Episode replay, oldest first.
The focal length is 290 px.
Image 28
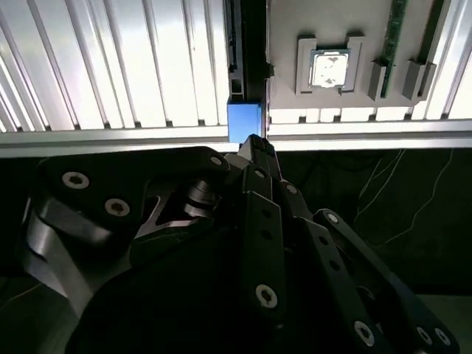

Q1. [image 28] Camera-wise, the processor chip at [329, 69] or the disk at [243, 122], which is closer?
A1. The disk is in front.

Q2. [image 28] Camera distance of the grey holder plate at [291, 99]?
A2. Maybe 0.323 m.

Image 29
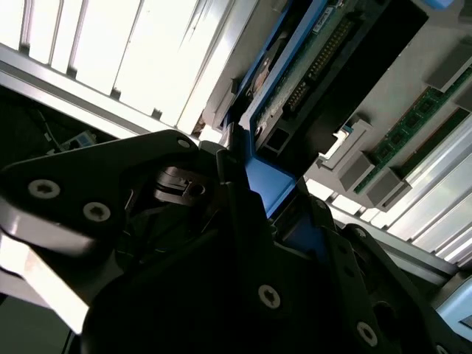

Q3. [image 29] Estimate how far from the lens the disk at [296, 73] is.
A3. I'd say 0.121 m.

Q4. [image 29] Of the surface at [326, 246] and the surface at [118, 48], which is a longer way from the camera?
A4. The surface at [118, 48] is farther.

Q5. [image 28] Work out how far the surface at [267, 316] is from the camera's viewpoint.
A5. That's 0.060 m.

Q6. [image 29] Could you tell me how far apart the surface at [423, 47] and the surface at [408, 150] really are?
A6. Roughly 0.092 m.

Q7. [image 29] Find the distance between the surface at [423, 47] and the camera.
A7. Roughly 0.230 m from the viewpoint.

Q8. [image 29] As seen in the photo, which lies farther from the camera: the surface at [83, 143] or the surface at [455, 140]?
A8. The surface at [83, 143].

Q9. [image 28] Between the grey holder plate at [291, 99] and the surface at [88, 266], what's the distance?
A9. Somewhere around 0.292 m.

